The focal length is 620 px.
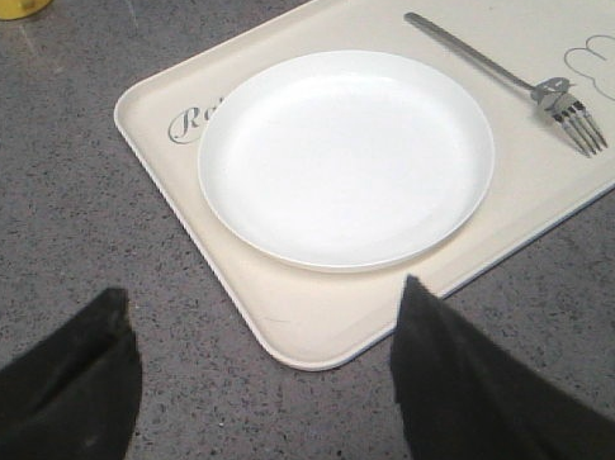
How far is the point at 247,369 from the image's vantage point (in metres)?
0.33

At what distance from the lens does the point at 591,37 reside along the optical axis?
462 mm

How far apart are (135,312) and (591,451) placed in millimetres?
311

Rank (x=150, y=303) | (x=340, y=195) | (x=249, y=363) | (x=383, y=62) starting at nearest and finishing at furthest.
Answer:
(x=249, y=363) < (x=150, y=303) < (x=340, y=195) < (x=383, y=62)

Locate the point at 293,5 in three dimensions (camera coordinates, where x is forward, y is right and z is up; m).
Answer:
(0.520, -0.012, 0.191)

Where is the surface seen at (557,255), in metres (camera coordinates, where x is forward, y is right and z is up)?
(0.357, 0.138, -0.014)

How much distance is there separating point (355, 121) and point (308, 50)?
0.09 meters

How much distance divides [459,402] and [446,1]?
0.47 m

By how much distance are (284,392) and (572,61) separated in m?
0.31

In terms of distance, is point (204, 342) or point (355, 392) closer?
point (355, 392)

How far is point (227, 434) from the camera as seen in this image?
311 millimetres

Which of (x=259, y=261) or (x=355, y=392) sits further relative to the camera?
(x=259, y=261)

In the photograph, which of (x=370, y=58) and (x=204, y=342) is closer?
(x=204, y=342)

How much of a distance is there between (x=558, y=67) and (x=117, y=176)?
317mm

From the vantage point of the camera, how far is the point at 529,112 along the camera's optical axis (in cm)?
42.2

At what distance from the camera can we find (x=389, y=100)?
0.43 meters

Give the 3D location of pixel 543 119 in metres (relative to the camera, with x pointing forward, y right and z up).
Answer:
(0.417, 0.154, 0.073)

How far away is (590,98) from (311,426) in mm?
286

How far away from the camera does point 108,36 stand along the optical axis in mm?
516

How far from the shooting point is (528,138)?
16.09 inches

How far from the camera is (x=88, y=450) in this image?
3.48 inches

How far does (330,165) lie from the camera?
1.323 ft

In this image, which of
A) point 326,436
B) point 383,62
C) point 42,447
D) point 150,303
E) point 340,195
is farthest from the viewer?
point 383,62
